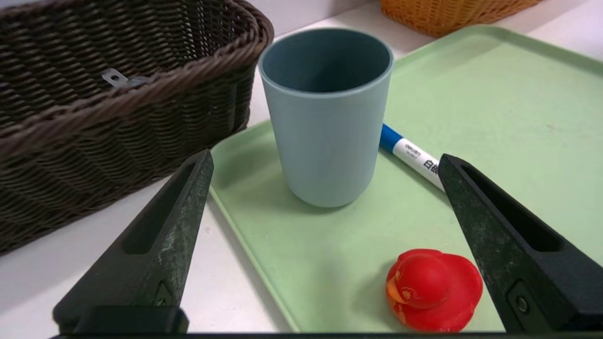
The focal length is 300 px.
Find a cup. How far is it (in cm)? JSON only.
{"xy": [327, 117], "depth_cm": 15.3}
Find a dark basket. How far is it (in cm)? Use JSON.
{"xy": [117, 108], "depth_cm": 16.9}
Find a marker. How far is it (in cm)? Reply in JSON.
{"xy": [415, 157], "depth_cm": 23.4}
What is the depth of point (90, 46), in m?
0.296
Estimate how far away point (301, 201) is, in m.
0.234
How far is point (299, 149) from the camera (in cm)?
17.9
